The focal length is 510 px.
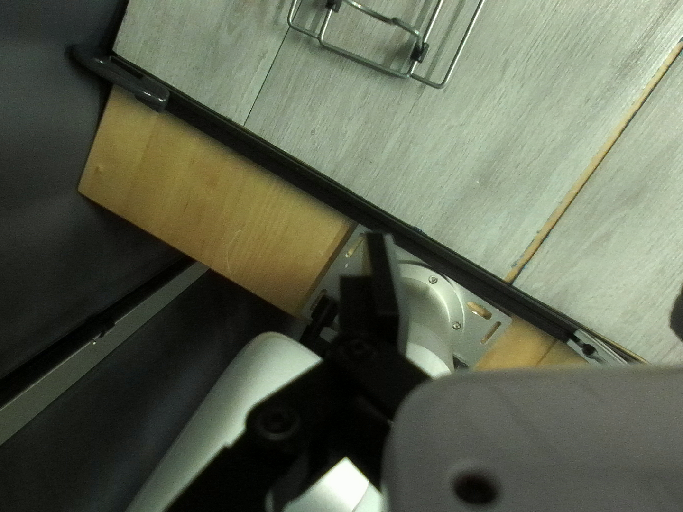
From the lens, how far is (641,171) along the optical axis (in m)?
0.471

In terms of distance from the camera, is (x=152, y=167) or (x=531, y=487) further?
(x=152, y=167)

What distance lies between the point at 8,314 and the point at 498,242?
509 millimetres

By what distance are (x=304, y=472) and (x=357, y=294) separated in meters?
0.046

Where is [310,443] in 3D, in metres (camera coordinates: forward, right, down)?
(0.096, -0.006, 0.035)

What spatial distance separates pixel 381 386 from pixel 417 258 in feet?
1.435

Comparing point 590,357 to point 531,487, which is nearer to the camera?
point 531,487

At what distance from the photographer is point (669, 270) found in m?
0.491

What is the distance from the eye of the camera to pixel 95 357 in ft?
2.085

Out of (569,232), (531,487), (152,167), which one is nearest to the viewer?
(531,487)

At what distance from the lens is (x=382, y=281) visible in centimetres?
12.0

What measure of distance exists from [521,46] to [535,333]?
0.279 m

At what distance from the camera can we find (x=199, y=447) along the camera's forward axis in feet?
0.854

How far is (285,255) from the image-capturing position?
55.4 centimetres

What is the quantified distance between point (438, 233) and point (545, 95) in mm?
160

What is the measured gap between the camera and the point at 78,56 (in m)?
0.487

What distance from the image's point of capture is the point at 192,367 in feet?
2.425

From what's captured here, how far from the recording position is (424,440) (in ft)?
0.234

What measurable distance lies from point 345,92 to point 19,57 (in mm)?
286

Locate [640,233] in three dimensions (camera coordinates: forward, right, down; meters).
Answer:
(0.486, 0.280, -0.022)

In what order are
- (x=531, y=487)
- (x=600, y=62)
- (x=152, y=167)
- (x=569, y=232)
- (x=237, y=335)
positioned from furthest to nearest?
(x=237, y=335)
(x=152, y=167)
(x=569, y=232)
(x=600, y=62)
(x=531, y=487)

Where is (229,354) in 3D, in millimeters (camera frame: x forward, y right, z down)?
(811, -179, 158)

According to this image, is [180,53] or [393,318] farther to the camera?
[180,53]
